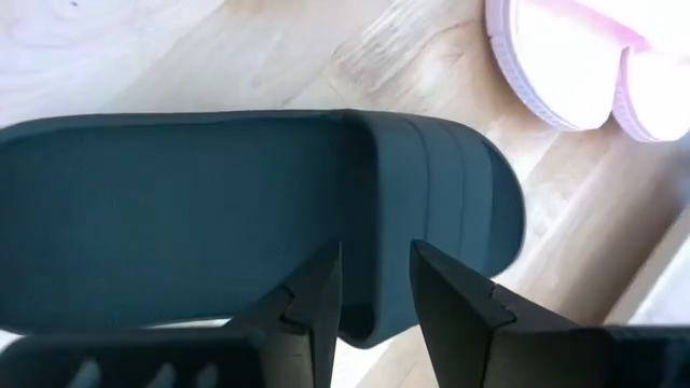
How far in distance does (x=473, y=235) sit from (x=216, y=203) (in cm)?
11.2

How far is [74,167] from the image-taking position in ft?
0.418

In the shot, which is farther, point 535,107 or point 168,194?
point 535,107

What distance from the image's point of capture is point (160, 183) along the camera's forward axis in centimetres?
13.9

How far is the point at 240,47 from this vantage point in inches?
5.88

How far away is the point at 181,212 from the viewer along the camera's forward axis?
0.143 m

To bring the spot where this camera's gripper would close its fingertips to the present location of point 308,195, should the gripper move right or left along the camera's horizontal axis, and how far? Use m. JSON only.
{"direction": "left", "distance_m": 0.028}

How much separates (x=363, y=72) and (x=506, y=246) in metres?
0.123

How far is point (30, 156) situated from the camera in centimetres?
12.2

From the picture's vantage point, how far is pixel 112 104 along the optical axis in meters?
0.134

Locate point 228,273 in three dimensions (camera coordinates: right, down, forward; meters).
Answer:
(-0.052, 0.033, 0.151)

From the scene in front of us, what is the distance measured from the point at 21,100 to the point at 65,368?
133 mm

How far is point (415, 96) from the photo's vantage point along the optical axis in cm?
19.0

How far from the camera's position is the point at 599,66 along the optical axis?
20.7 cm

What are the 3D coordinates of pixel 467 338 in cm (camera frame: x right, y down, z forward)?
(2.4, 2.8, 6.8)

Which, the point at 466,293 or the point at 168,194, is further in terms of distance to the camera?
the point at 168,194

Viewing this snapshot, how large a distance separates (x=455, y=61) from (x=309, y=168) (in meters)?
0.109

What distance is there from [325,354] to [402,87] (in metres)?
0.148

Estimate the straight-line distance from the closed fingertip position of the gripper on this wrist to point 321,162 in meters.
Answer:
0.062

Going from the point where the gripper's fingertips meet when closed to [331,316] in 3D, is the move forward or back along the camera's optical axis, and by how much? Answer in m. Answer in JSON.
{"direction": "back", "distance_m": 0.029}

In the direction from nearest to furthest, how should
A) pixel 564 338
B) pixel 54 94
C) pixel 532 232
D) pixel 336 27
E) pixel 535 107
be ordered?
pixel 564 338, pixel 54 94, pixel 336 27, pixel 535 107, pixel 532 232

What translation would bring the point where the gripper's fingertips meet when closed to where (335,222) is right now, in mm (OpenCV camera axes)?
(-16, -8, 48)

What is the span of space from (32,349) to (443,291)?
2.74 inches

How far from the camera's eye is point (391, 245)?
129 mm

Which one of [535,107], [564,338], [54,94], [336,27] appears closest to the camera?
[564,338]

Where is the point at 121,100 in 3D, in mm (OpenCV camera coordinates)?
(-88, -38, 135)

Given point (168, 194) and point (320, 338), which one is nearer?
point (320, 338)
